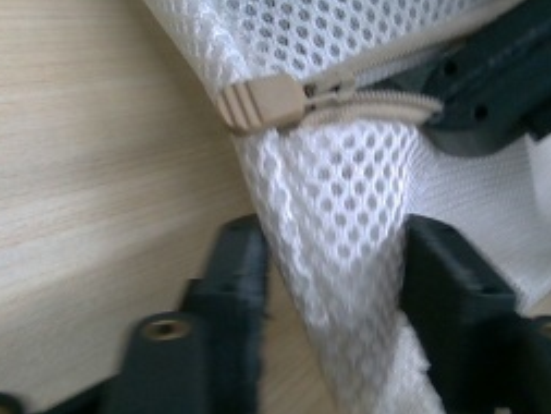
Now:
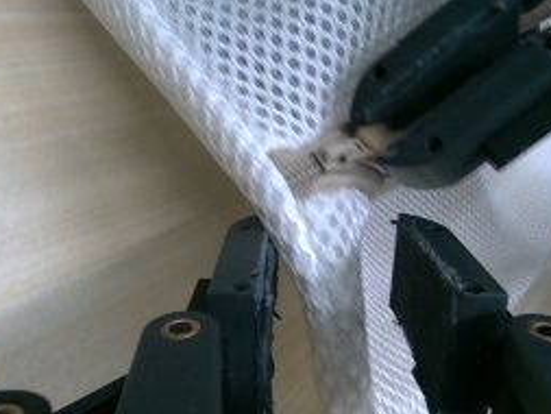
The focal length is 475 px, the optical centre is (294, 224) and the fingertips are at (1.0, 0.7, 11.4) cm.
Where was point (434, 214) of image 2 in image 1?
[474, 189]
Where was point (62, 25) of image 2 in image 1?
out of view
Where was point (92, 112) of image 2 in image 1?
[123, 66]
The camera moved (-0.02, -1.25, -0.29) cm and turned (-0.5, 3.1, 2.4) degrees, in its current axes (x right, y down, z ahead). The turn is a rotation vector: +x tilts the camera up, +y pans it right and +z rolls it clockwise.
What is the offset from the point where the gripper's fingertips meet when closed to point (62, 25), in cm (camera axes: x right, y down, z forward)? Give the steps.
Same point in image 1: out of view, so can't triangulate
Depth by eye: about 14.9 cm
Right of the camera = (x - centre x) * depth / focal length = (62 - 294) * 14.9 / 475 = -7.3 cm
Down from the camera = (y - centre y) * depth / focal length = (25 - 224) * 14.9 / 475 = -6.2 cm
From the fingertips = (right, down, depth) - fingertips = (-7.3, -6.2, 14.9) - (1.0, 0.7, 11.4) = (-8.3, -6.9, 3.5) cm
Between the fingers? no
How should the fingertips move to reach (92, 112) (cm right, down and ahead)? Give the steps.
Same point in image 1: (123, 66)
Lens distortion: small
Without the rotation = (123, 66) rotated by (0.5, -3.1, -2.4) degrees = (86, 66)
Shift in y = 66 - 112 = -46 px
Pixels from centre = 66 - 224 = -158 px
Depth = (focal length * move down - pixels from centre * move ahead) / shift = (475 * (-1.25) - (-158) * (-0.29)) / (-46) = (-593.75 - 45.82) / (-46) = -639.57 / (-46) = 13.9 cm
Right of the camera = (x - centre x) * depth / focal length = (92 - 294) * 13.9 / 475 = -5.9 cm
Down from the camera = (y - centre y) * depth / focal length = (112 - 224) * 13.9 / 475 = -3.3 cm
From the fingertips = (right, down, depth) - fingertips = (-5.9, -3.3, 13.9) - (1.0, 0.7, 11.4) = (-6.9, -4.0, 2.5) cm
Between the fingers? no
